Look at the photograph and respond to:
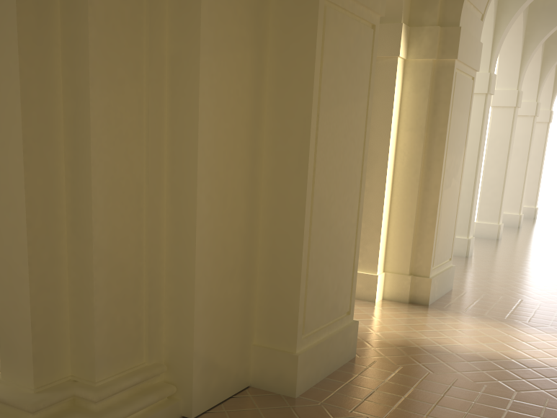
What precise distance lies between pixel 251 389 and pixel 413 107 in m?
5.37

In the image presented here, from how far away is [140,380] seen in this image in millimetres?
4816

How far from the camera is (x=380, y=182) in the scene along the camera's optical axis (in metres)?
9.56

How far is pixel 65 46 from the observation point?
14.5 feet

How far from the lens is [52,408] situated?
175 inches

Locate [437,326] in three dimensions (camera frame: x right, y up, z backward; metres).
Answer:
(2.17, -1.59, -8.50)

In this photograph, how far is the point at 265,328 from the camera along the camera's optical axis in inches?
231

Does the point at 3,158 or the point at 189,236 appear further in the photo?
the point at 189,236

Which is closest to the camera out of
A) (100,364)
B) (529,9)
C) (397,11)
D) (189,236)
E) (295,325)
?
(100,364)

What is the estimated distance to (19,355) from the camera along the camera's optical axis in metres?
4.42

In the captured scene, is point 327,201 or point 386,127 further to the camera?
point 386,127

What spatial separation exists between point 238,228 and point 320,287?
1.11m

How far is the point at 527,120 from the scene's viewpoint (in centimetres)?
2100

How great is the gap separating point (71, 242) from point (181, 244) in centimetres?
86

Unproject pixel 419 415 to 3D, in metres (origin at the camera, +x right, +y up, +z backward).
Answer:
(1.27, -1.84, -5.47)

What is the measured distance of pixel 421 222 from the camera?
970 centimetres

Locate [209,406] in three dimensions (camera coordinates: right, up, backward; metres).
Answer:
(-0.61, -1.72, -5.34)

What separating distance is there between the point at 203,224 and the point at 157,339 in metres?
1.03

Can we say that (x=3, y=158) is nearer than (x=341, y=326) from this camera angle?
Yes

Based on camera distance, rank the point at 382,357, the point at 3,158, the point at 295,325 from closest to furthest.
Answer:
the point at 3,158 < the point at 295,325 < the point at 382,357

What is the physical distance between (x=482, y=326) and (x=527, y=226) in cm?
1425

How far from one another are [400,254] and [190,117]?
5.67m

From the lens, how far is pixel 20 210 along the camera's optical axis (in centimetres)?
428
